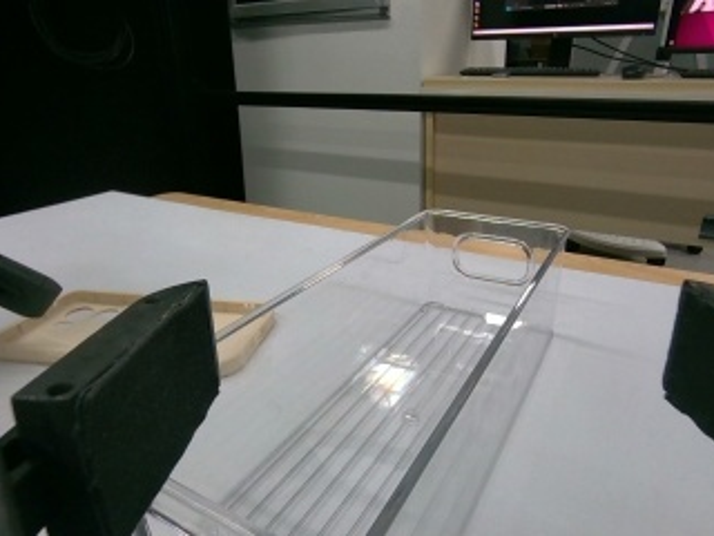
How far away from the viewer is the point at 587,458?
0.693ft

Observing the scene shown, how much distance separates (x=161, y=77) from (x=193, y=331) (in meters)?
1.71

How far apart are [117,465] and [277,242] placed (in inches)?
17.55

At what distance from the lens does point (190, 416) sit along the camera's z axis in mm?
86

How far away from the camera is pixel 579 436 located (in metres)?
0.22

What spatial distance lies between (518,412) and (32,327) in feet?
1.09

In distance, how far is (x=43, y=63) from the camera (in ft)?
4.54

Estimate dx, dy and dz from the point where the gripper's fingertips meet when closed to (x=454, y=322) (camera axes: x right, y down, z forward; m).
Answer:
(0.050, 0.031, 0.220)

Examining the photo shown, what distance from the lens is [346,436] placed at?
0.767ft

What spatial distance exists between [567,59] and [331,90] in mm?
844

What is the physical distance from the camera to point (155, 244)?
1.693ft

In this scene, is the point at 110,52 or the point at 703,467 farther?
the point at 110,52

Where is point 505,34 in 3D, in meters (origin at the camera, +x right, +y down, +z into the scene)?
(0.521, -0.817, 1.654)

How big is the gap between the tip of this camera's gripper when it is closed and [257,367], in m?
0.12

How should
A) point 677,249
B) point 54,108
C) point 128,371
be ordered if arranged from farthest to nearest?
point 677,249, point 54,108, point 128,371

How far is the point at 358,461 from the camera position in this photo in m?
0.22

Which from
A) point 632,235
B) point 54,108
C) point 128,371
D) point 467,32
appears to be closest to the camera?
point 128,371

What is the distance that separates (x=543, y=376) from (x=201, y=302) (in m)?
0.23

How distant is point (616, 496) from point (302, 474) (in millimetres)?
133

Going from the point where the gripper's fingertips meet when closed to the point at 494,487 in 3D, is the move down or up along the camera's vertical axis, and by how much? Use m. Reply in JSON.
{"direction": "down", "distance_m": 0.087}

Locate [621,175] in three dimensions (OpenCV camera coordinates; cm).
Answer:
(72.7, -25.5, 127.3)

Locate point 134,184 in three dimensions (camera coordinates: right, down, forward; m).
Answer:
(-0.712, -0.270, 1.622)

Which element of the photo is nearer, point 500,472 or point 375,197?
point 500,472

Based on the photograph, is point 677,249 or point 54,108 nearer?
point 54,108

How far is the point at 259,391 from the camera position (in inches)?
8.65

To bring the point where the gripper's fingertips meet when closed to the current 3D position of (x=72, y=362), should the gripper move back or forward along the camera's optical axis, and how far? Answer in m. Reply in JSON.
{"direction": "back", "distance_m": 0.044}

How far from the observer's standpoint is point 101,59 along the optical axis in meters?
1.48
